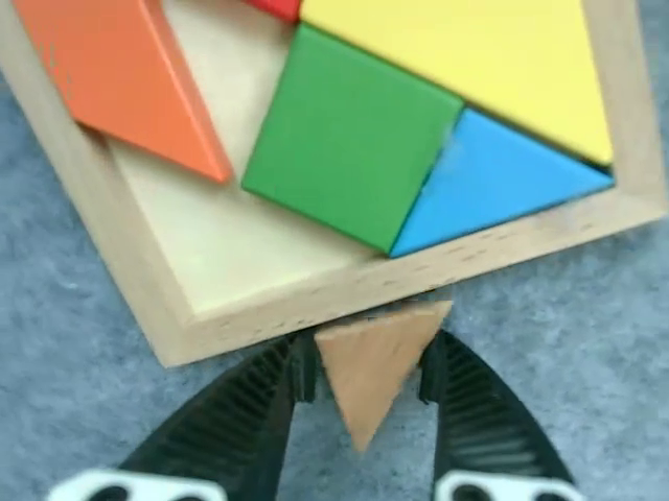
Give the depth of the yellow triangle at pixel [471, 52] relative to the camera. Measure in inches. Reply in plain English.
3.6 inches from the camera.
From the camera's point of view, is the light blue triangle at pixel [491, 184] or point [76, 376] farther away? Reply in plain English.
Point [76, 376] is farther.
In three-dimensional space, how far apart are the green square at pixel [350, 141] and the yellow triangle at pixel [471, 52], in inches? Reply in plain English.
Roughly 1.1 inches.
Taking 7 inches as the threshold, is the orange parallelogram at pixel [125, 78] beyond it from the camera?
no
